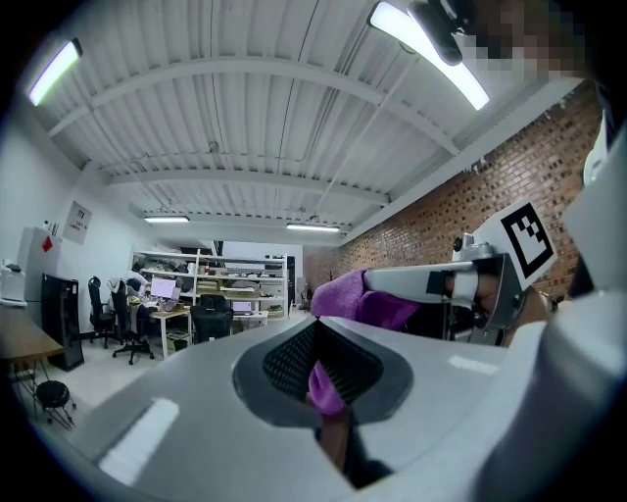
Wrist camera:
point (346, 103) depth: 1.4 m
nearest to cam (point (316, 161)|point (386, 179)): point (316, 161)
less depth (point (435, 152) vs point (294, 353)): point (294, 353)
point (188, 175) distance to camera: 1.9 m
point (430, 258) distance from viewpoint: 2.0 m
